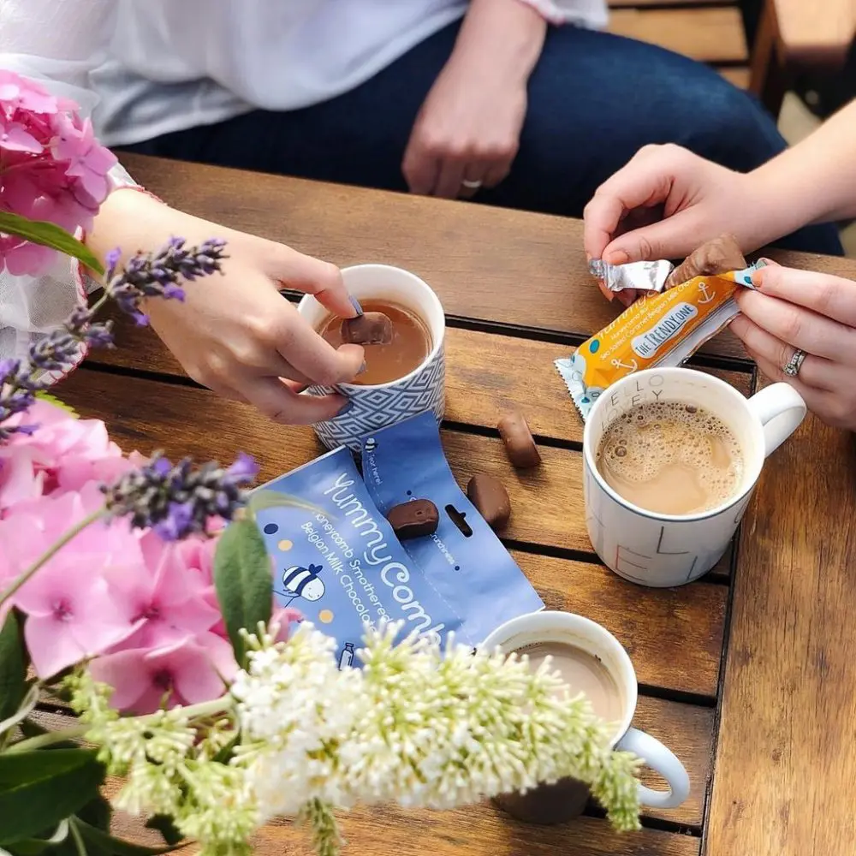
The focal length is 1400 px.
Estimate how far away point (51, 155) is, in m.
0.61
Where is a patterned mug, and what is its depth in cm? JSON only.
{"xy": [396, 391], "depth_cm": 80.7}
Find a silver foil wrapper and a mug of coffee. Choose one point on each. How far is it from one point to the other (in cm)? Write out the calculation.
Silver foil wrapper: at (633, 275), depth ≈ 87.4 cm
Mug of coffee: at (675, 469), depth ≈ 80.4 cm
Gap across the image ≈ 12.0 cm
Depth gap = 87.4 - 80.4 = 7.0 cm
Distance = √(gap across the image² + depth gap²) = √(12.0² + 7.0²) = 13.9 cm
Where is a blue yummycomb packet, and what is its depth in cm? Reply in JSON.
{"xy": [448, 547], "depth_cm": 81.9}
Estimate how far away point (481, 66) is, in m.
1.03
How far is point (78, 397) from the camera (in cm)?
88.5
